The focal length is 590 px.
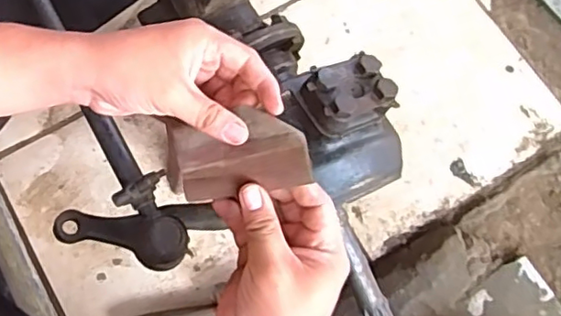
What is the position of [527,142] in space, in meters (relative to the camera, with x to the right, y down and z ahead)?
(0.362, -0.027, 0.955)

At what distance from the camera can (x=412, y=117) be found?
0.946 meters

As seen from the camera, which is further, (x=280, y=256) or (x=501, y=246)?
(x=501, y=246)

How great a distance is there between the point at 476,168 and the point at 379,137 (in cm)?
45.9

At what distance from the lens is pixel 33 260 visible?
781 mm

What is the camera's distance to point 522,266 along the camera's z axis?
35.03 inches

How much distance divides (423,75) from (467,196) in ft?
0.637

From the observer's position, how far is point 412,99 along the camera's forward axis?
3.127 feet

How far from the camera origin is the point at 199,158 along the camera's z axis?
0.439 meters

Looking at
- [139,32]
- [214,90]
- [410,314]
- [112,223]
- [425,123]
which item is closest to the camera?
[139,32]

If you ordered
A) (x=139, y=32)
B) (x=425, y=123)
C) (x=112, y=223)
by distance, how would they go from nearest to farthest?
(x=139, y=32) → (x=112, y=223) → (x=425, y=123)

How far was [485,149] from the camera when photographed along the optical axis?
0.943 meters

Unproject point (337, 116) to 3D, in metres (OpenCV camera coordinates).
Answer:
(0.043, -0.033, 0.474)

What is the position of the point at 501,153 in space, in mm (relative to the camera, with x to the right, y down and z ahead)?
(322, -10, 945)

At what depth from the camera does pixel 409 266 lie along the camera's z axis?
2.815 feet

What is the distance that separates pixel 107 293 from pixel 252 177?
453mm

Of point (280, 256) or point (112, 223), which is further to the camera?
point (112, 223)

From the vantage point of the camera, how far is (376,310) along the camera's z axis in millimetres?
616

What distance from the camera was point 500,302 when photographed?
87.4 cm

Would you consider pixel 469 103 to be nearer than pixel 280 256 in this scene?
No

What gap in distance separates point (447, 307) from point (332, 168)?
44.1cm

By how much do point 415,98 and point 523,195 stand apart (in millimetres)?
205

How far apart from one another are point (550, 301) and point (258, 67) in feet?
2.090
